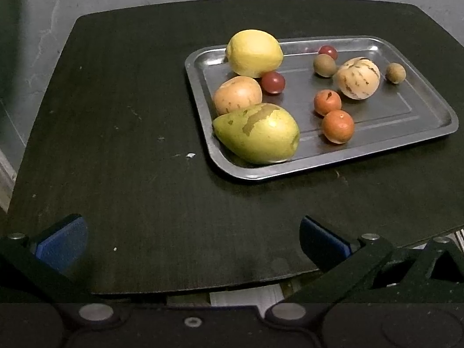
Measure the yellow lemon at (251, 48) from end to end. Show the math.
True span ≈ 5.4 cm
Opposite edges: (243, 30), (263, 75)
Span in pixels = √((263 - 243)² + (75 - 30)²) = 49 px
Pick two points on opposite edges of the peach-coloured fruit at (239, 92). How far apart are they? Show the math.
True span ≈ 4.7 cm
Opposite edges: (213, 100), (260, 86)
Span in pixels = √((260 - 213)² + (100 - 86)²) = 49 px
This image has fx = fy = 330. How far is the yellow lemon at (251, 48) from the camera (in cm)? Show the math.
Distance = focal length × true span / span in pixels = 330 × 5.4 / 49 = 36.4 cm
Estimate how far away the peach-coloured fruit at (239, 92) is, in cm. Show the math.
Distance = focal length × true span / span in pixels = 330 × 4.7 / 49 = 31.7 cm
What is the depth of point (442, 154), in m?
0.279
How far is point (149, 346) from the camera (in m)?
0.049
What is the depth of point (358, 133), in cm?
30.7
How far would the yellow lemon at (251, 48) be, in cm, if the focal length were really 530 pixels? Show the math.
Distance = focal length × true span / span in pixels = 530 × 5.4 / 49 = 58.4 cm
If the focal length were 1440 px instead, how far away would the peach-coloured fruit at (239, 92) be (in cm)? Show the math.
Distance = focal length × true span / span in pixels = 1440 × 4.7 / 49 = 138.1 cm
